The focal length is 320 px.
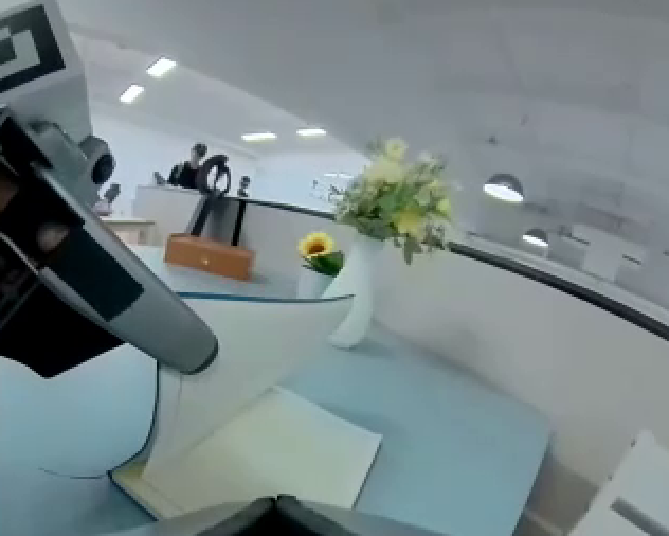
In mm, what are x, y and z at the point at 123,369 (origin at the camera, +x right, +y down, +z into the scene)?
(-215, 97, 270)

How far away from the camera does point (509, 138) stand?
173.73 inches

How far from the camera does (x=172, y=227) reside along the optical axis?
6.218 feet

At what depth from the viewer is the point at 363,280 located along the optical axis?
0.561 meters

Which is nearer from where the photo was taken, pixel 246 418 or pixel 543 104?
pixel 246 418

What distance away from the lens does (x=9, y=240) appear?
8.5 centimetres

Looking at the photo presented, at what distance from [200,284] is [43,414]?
0.531 m

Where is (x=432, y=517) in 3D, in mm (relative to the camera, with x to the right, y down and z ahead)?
(90, 200, 212)

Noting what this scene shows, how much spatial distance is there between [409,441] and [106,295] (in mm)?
337

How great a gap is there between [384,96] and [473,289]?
3758 millimetres

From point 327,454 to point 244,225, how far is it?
3.945 ft

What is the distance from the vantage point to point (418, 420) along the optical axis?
38.1cm

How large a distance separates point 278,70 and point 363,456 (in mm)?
3480

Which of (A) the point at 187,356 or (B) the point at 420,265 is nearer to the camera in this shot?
(A) the point at 187,356

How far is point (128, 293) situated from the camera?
10.2cm

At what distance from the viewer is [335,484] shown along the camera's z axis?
21.2 cm

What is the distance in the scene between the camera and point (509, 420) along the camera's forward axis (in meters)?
0.477

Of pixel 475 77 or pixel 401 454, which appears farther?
pixel 475 77

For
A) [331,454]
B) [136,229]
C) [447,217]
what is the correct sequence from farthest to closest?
[136,229] → [447,217] → [331,454]

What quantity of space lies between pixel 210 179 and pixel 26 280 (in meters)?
1.281

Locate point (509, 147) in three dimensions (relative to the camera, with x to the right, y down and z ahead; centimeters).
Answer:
(255.5, -182.1, 455.3)

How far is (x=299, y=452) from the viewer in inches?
9.11

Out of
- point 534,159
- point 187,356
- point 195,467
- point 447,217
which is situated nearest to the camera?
point 187,356
